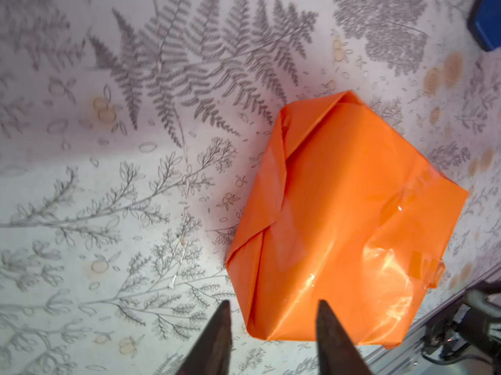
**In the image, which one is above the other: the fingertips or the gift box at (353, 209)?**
The gift box at (353, 209).

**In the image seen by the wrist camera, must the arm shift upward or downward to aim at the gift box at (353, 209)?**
Up.

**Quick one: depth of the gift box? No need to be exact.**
13 cm.

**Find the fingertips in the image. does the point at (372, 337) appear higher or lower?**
Lower.

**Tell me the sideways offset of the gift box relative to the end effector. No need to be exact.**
Right by 4 cm.

